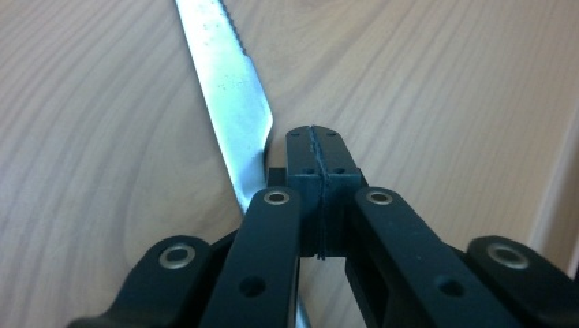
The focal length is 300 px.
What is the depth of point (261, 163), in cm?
10.1
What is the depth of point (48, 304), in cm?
9.1
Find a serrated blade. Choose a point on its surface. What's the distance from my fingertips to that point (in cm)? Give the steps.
Where the fingertips would meet: pixel (316, 169), depth: about 11.2 cm
Serrated blade: pixel (238, 107), depth: about 11.0 cm
Forward = object depth - fingertip depth = 11.0 - 11.2 = -0.2 cm
Right of the fingertips: about -2.9 cm
Down from the fingertips: about -2.3 cm
Straight-line distance = sqrt(forward^2 + right^2 + down^2) = sqrt((-0.2)^2 + (-2.9)^2 + (-2.3)^2) = 3.7 cm
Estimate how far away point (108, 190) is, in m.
0.099
